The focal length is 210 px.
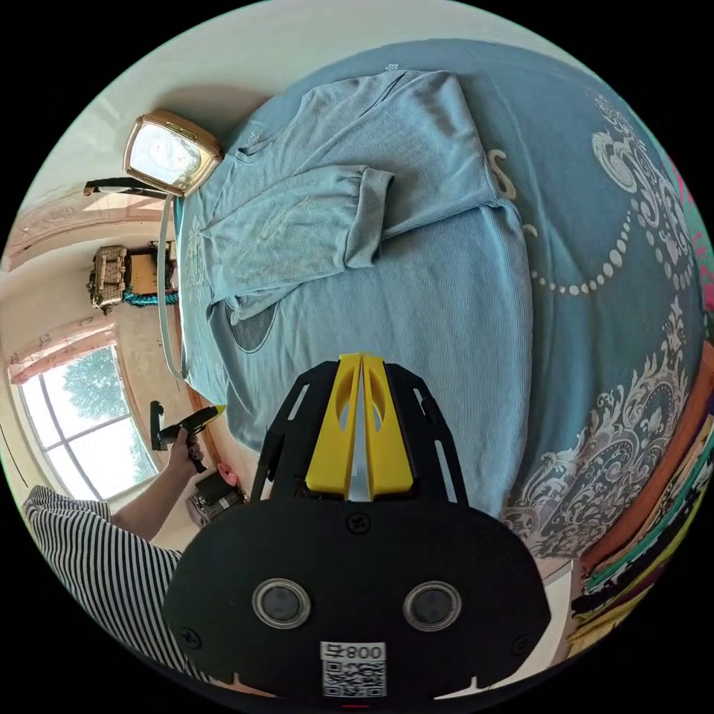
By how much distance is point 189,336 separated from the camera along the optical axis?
944 mm

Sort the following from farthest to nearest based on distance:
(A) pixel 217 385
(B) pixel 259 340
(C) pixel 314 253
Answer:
(A) pixel 217 385
(B) pixel 259 340
(C) pixel 314 253

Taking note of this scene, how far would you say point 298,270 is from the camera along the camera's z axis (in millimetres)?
388

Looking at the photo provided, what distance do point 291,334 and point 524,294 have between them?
49.8 cm

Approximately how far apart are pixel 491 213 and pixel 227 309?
77.6 cm

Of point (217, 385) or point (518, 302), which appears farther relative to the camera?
point (217, 385)

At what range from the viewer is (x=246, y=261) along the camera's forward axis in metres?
0.477

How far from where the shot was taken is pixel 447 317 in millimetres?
306

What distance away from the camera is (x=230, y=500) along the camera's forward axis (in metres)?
3.762

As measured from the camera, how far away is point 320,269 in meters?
0.363

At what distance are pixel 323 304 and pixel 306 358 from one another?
0.147 m

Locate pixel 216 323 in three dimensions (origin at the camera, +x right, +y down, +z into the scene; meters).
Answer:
(-0.538, -0.146, 0.661)

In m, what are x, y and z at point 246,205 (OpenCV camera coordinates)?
(-0.335, -0.462, 0.452)

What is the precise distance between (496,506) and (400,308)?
0.448 meters

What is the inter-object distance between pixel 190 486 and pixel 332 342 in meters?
5.762

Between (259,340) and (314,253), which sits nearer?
(314,253)

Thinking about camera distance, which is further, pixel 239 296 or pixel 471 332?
pixel 239 296

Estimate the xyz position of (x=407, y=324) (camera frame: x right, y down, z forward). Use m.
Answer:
(0.079, -0.065, 0.344)

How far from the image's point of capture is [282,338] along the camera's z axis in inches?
20.91

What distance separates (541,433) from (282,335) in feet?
2.009

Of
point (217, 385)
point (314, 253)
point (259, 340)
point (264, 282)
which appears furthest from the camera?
point (217, 385)

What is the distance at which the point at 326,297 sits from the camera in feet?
1.384

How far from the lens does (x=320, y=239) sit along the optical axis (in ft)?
1.136
